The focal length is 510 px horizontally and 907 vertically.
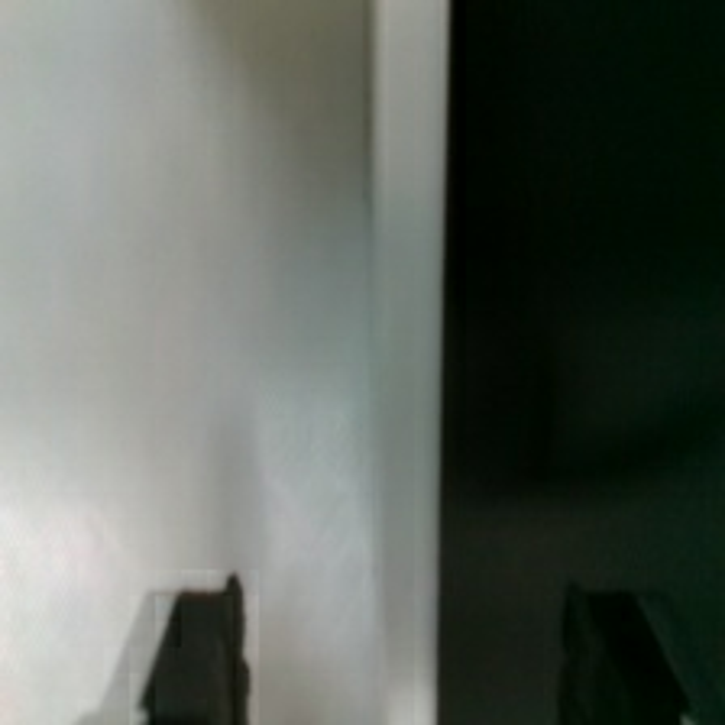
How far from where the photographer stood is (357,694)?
0.106m

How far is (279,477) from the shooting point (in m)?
0.095

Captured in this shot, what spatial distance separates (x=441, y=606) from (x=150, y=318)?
0.059 m

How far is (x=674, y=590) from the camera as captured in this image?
98 millimetres

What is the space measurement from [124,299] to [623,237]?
0.083 meters

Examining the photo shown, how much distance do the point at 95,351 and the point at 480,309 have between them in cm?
6.6

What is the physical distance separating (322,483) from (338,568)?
0.036 feet

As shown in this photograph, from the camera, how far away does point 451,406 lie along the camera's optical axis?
0.087 metres

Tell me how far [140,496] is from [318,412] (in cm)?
3.4

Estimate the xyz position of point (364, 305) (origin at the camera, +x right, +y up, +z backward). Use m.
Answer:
(-0.001, 0.005, -0.089)

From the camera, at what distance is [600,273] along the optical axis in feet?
0.280

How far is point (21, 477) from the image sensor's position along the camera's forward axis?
0.091 m

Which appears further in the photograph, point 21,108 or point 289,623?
point 289,623

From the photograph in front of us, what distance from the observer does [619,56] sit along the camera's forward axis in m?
0.079

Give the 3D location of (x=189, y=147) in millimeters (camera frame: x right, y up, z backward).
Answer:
(-29, 19, -82)

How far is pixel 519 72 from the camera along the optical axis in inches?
3.08

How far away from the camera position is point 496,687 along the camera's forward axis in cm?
9.9

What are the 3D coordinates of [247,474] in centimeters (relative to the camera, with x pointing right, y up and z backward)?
(-2.2, -1.2, -9.4)

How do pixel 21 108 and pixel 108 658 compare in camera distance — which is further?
pixel 108 658
